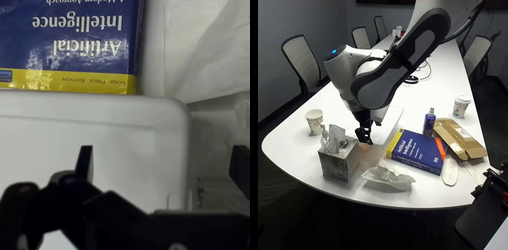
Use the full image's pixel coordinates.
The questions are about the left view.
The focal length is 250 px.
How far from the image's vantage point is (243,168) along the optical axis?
0.490ft

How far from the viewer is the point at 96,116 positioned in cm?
19.5

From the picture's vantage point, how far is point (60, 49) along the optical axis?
0.284 m

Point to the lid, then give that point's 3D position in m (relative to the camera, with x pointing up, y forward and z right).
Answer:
(20,162), at (-0.033, 0.216, -0.090)

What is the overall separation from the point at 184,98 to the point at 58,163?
0.138m

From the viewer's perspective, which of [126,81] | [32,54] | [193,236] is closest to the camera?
[193,236]

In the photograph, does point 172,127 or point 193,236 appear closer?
point 193,236

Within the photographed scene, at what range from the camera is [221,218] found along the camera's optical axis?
3.79 inches

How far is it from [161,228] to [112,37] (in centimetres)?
22.9

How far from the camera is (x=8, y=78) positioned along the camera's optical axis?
299 millimetres

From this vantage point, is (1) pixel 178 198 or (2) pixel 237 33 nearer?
(1) pixel 178 198

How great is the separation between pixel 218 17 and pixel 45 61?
0.628 feet

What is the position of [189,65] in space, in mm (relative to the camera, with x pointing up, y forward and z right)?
(62, 268, 67)

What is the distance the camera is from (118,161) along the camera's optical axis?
194mm

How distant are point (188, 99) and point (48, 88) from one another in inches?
6.11

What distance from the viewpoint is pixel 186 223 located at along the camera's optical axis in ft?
0.305

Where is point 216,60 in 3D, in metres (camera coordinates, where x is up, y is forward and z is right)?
(0.058, 0.234, 0.082)

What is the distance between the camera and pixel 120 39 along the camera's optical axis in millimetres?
267
